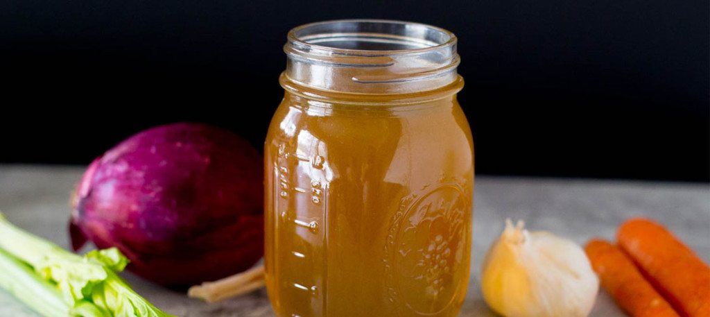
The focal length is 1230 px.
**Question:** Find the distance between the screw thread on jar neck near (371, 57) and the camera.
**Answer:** That's 48 centimetres.

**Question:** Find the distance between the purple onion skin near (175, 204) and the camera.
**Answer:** That's 54 centimetres.

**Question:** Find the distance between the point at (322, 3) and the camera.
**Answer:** That's 68 centimetres.

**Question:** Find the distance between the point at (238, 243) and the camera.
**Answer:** That's 56 centimetres.

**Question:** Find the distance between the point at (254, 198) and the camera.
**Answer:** That's 56 centimetres.

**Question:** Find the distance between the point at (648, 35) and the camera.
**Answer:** That's 70 centimetres.

